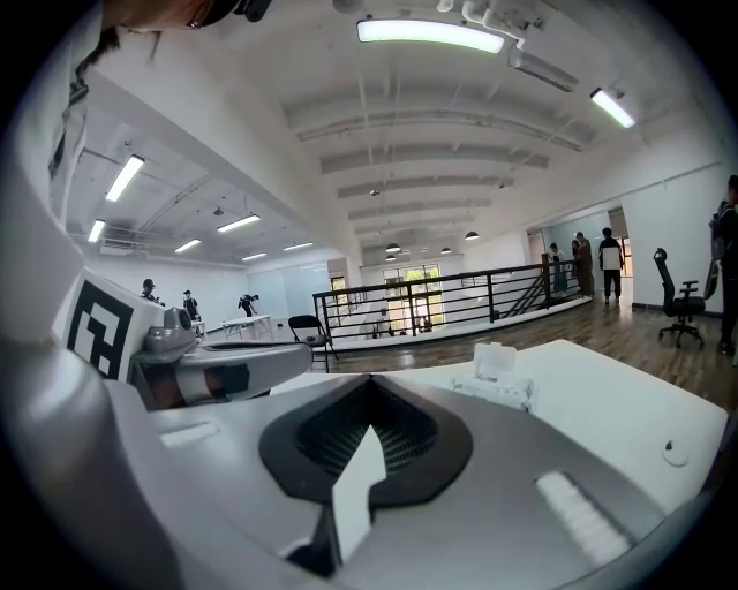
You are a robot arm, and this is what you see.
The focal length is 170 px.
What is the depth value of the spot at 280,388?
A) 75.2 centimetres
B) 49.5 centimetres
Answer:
B
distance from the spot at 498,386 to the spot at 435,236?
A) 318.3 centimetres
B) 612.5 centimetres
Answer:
B
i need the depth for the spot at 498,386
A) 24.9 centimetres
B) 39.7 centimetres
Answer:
A
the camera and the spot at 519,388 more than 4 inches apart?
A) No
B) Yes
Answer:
B
